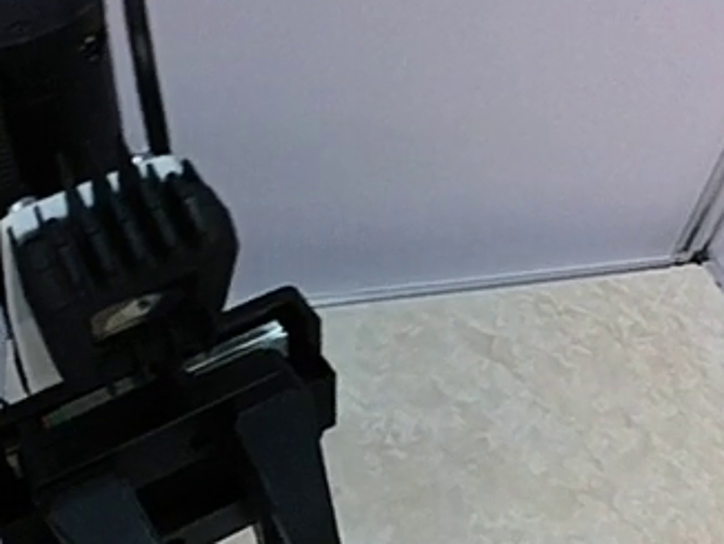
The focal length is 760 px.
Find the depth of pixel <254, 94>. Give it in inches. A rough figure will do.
22 in
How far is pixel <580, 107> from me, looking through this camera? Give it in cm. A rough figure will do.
65 cm
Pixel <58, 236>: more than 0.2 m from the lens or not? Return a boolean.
false
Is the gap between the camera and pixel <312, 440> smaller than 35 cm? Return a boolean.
true
